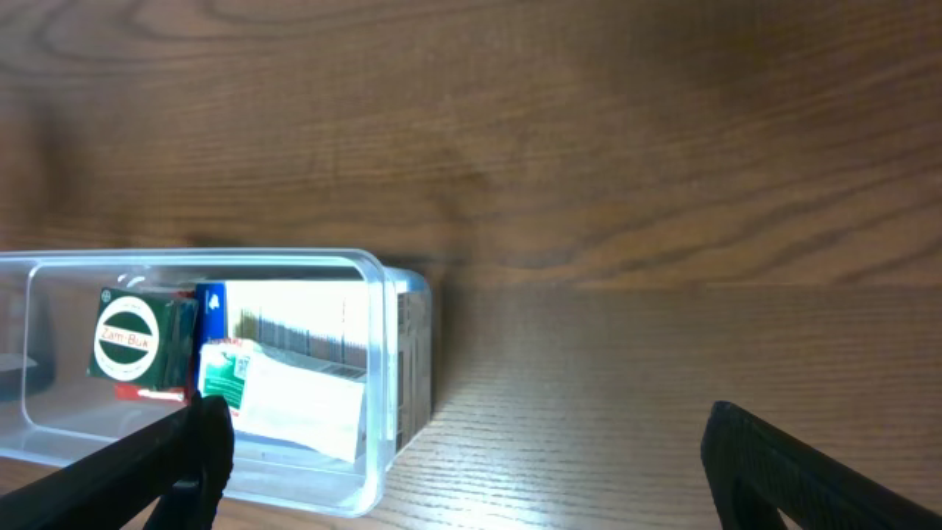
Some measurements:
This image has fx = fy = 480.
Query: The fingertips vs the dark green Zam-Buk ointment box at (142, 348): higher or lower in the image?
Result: lower
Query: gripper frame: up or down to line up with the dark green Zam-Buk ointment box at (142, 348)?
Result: down
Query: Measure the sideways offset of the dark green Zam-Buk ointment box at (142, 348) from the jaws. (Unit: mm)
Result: left by 219 millimeters
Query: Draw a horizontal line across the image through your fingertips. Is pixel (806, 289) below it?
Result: no
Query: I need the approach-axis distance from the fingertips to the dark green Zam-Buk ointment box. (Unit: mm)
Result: 191 millimeters
